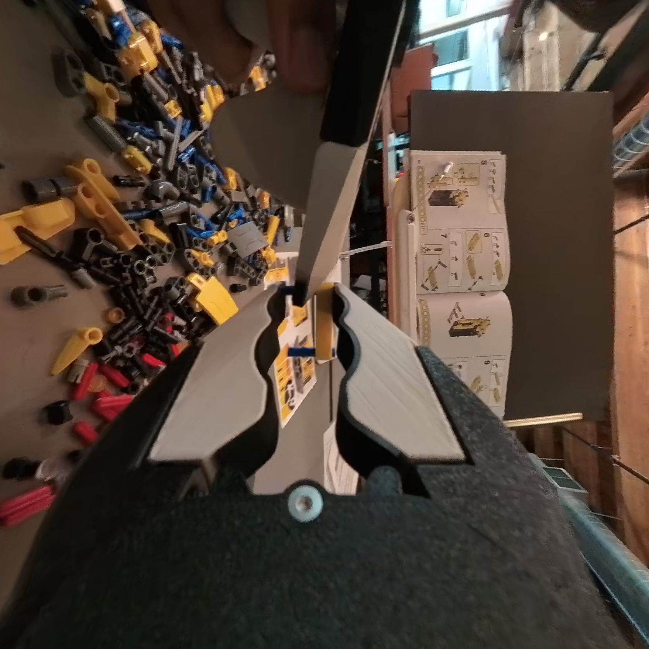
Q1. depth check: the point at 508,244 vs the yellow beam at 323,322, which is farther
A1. point at 508,244

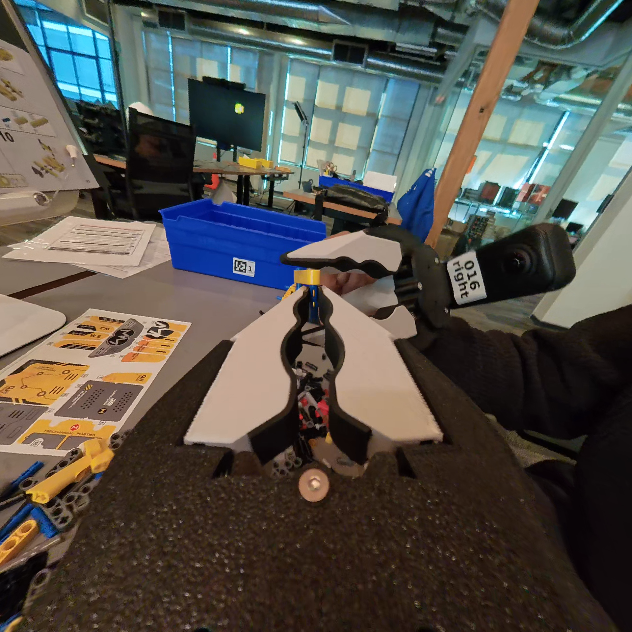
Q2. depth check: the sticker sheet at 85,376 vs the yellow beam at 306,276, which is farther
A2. sticker sheet

